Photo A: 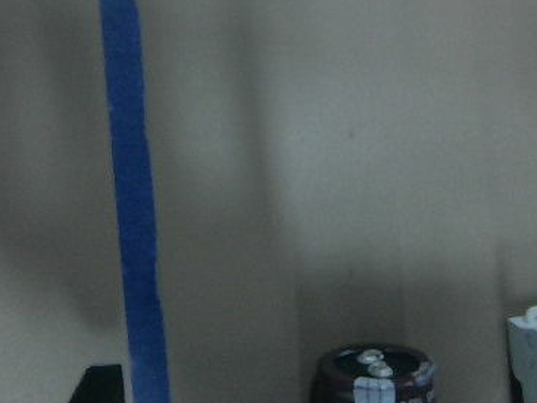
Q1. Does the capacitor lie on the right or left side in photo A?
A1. right

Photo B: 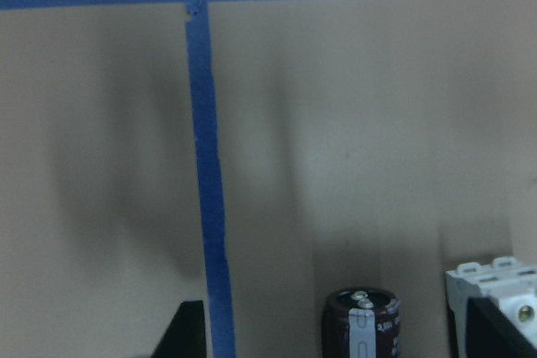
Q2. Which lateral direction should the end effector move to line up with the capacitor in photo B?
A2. right

